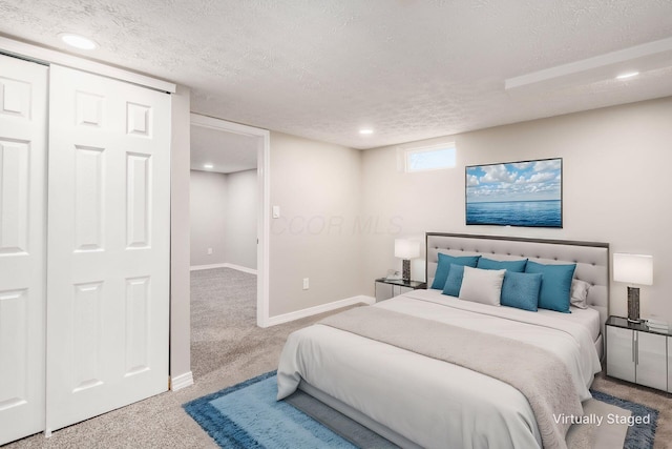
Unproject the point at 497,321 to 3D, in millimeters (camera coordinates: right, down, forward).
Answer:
(1262, 756, 2721)

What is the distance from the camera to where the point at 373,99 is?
2979 millimetres

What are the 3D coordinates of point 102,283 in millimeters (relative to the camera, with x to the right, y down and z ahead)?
(-1551, 390, 2307)

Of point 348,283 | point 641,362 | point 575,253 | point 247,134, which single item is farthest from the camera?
point 348,283

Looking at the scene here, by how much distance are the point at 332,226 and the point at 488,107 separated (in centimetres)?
251

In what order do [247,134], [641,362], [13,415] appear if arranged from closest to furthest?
[13,415] < [641,362] < [247,134]

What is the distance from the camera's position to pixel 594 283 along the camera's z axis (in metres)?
3.18

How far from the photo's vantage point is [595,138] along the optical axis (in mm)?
3240

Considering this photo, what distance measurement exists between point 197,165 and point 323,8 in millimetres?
6272

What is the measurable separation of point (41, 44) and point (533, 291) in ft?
13.1

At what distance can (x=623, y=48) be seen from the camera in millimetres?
2100

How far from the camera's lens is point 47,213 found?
2.12 metres

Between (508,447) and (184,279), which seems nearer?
(508,447)

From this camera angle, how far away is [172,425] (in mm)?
2201

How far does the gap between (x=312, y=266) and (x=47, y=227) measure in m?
2.97

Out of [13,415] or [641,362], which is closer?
[13,415]

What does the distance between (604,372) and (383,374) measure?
88.6 inches

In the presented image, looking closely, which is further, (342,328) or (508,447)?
(342,328)

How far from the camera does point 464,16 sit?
1744 mm

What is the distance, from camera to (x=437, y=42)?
6.59ft

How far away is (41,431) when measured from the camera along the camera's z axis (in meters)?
2.12

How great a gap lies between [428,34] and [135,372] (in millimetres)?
2889

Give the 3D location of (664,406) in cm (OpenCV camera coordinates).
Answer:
(230, 127, 244)
